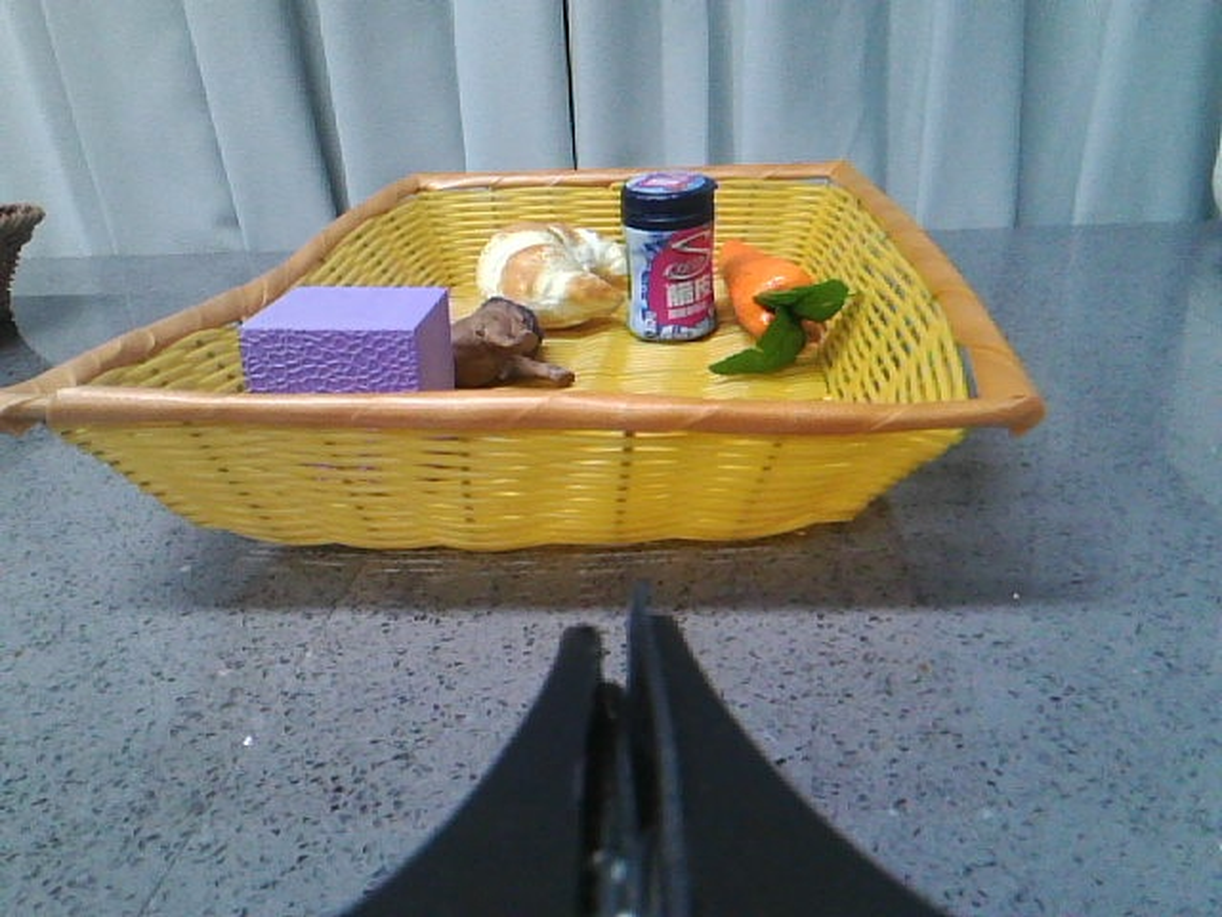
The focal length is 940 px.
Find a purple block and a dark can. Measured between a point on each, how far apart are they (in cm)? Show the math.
Purple block: at (325, 339), depth ≈ 31.6 cm
Dark can: at (663, 205), depth ≈ 45.9 cm
Difference across the image ≈ 14.6 cm
Depth difference = 45.9 - 31.6 = 14.3 cm
Straight-line distance = sqrt(difference across the image^2 + depth difference^2) = sqrt(14.6^2 + 14.3^2) = 20.4 cm
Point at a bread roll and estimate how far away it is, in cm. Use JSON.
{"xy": [558, 268], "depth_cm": 49.9}
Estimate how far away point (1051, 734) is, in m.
0.231
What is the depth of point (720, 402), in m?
0.240
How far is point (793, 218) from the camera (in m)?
0.598
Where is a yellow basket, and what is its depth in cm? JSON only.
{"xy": [659, 447], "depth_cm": 25.2}
